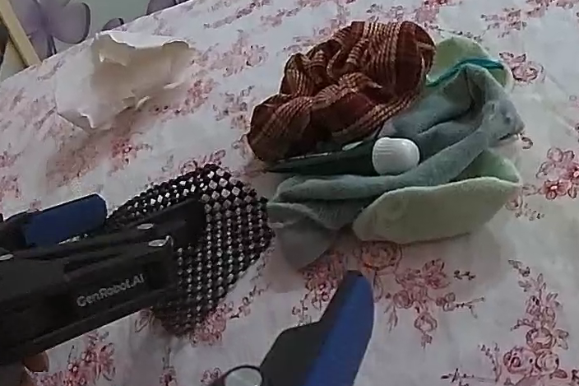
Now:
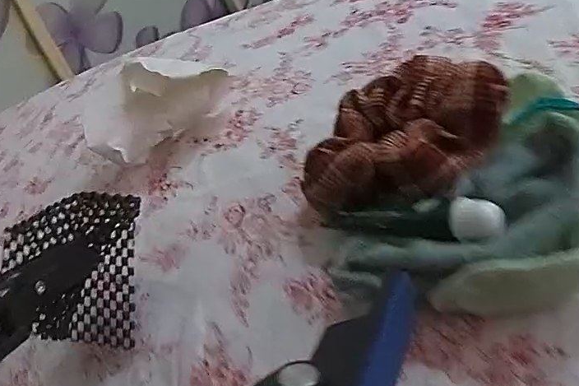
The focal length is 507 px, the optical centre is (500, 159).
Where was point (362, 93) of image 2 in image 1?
[306, 56]
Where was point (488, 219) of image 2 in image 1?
[403, 152]
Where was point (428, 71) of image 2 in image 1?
[364, 33]
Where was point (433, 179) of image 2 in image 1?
[361, 124]
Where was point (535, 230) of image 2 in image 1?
[445, 163]
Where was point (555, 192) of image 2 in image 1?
[466, 131]
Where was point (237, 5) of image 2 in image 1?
out of view
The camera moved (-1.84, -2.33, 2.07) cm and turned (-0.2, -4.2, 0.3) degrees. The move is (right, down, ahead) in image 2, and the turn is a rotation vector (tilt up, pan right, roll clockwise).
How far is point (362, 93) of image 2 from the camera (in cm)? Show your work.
In image 1: (306, 56)
Lens distortion: too large to triangulate
Depth ≈ 24.0 cm
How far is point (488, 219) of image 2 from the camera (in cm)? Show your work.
In image 1: (403, 152)
Lens distortion: small
Without the rotation = (403, 152) rotated by (0.2, 4.2, -0.3) degrees = (441, 151)
Disparity in y = 151 − 219 = -68 px
Pixels from centre = 151 − 159 = -8 px
Depth = (focal length × move down − pixels from centre × move ahead) ÷ disparity = (507 × (-2.33) − (-8) × 2.07) ÷ (-68) = (-1181.31 − (-16.56)) ÷ (-68) = -1164.75 ÷ (-68) = 17.1 cm
